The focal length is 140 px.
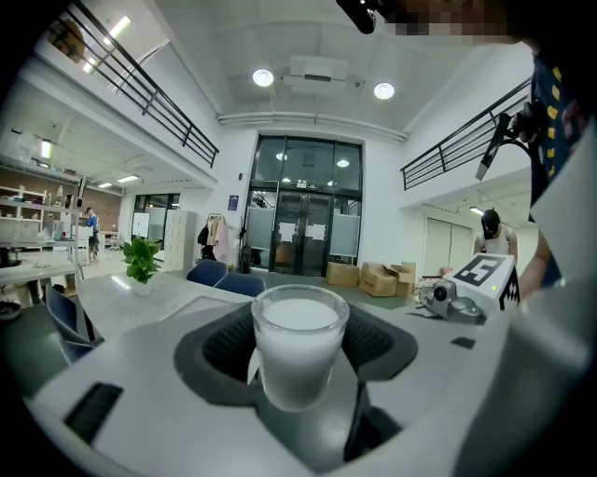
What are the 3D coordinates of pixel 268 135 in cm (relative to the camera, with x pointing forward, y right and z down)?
(412.2, -102.0, -337.4)

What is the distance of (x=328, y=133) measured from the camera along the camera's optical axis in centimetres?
378.8

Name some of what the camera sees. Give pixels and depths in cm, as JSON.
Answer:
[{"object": "cup", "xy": [297, 340], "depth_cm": 7.6}]

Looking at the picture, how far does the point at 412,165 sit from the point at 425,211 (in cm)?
161.2

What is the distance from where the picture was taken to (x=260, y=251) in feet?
13.37

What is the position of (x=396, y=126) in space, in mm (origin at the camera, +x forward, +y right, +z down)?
(3187, 3074, -3408)

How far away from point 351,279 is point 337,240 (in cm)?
118.8

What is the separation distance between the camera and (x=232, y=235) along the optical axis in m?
3.73

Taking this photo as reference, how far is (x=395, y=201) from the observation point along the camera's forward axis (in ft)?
12.31

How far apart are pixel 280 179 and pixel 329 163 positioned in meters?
1.66

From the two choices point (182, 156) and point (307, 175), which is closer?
point (182, 156)

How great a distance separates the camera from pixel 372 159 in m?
3.78

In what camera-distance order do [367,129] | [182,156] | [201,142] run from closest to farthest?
1. [182,156]
2. [201,142]
3. [367,129]

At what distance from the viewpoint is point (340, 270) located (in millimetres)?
3476

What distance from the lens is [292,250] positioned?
408.2 cm

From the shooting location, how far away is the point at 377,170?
12.394 feet

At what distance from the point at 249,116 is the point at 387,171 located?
463.7 centimetres

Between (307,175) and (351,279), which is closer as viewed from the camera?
(351,279)
